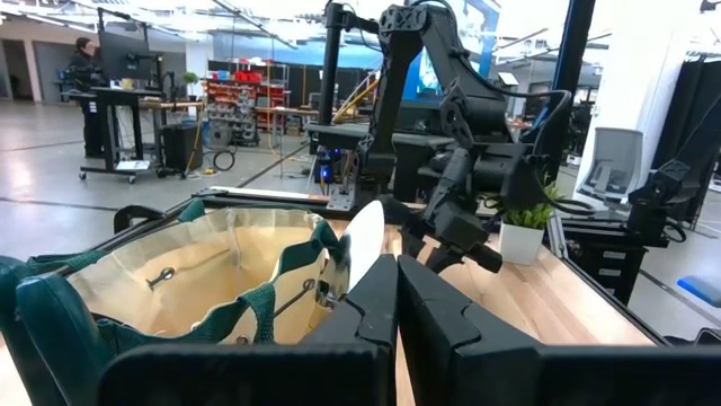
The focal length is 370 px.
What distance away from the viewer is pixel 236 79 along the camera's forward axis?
3.87 m

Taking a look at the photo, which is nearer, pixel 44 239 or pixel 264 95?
pixel 44 239

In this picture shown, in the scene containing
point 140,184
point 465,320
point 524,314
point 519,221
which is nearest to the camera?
point 465,320

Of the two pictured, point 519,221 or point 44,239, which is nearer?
point 519,221

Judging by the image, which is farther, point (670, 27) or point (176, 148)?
point (176, 148)

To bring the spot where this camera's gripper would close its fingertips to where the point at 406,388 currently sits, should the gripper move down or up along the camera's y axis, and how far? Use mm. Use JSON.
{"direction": "down", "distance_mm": 124}

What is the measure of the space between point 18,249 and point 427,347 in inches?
108.35

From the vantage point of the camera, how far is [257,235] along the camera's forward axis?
29.4 centimetres

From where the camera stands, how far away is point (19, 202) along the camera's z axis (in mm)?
2602

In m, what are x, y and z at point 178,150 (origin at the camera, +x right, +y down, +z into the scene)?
(-1.729, -0.522, 3.389)

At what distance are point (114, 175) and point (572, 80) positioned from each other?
12.042ft

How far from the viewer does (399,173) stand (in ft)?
2.56

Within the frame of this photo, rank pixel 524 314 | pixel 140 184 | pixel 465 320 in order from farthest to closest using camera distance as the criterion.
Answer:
pixel 140 184
pixel 524 314
pixel 465 320

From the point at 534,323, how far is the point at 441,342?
13.83 inches

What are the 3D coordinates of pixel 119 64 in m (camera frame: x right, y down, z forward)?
(-2.132, -1.238, 3.156)

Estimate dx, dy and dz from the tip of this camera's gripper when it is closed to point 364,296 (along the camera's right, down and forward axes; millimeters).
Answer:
(-10, 0, -33)

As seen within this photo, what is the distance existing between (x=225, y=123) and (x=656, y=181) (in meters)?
3.94

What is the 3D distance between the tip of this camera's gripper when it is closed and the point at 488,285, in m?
0.35

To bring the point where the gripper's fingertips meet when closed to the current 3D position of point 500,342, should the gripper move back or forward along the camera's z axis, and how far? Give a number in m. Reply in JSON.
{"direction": "back", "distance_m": 0.052}

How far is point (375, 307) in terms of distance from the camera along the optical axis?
72mm

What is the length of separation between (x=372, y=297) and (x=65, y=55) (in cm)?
556.3

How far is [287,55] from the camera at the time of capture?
3.96 metres

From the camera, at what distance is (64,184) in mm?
2987

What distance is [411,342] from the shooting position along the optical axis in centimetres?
8.4

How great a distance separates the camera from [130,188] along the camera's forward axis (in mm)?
2956

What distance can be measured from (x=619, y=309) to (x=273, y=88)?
157.57 inches

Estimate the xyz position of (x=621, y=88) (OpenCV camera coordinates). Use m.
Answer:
(1.817, -0.831, 2.545)
